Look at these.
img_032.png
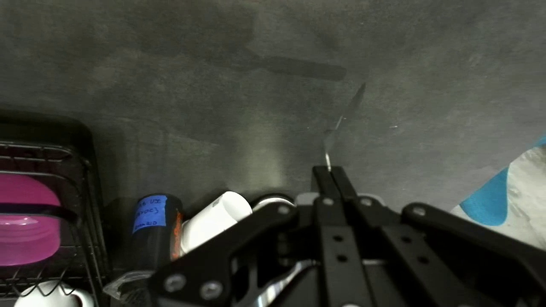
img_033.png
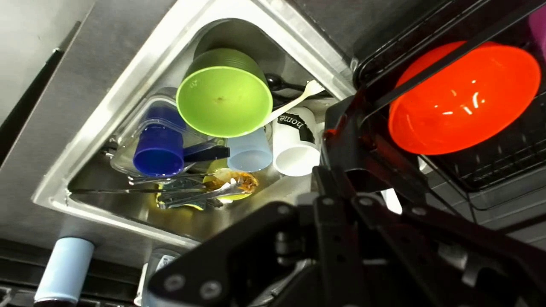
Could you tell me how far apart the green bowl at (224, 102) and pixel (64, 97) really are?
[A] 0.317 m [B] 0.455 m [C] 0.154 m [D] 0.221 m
[D] 0.221 m
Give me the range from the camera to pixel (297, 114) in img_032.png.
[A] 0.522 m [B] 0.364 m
[B] 0.364 m
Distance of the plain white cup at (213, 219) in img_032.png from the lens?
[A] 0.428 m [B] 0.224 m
[A] 0.428 m
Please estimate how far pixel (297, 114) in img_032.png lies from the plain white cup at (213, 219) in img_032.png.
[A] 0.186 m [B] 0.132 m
[A] 0.186 m
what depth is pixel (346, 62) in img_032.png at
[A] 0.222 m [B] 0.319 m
[B] 0.319 m
